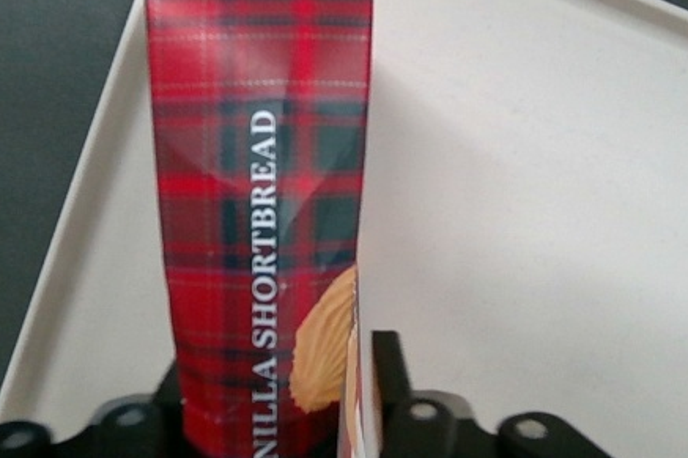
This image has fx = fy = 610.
Input: The gripper must shift which way to line up with the cream-pink tray located at [580, 169], left or right?
Output: Right, I think.
Input: Quick one: fingertip distance to the red cookie box located at [262, 246]? (Unit: cm) Roughly is fine.
Output: The fingertips are 7 centimeters from the red cookie box located at [262, 246].
Input: Camera-to-cream-pink tray located at [580, 169] range? (Unit: cm) Roughly is fine.
Output: 21 centimeters from the camera.
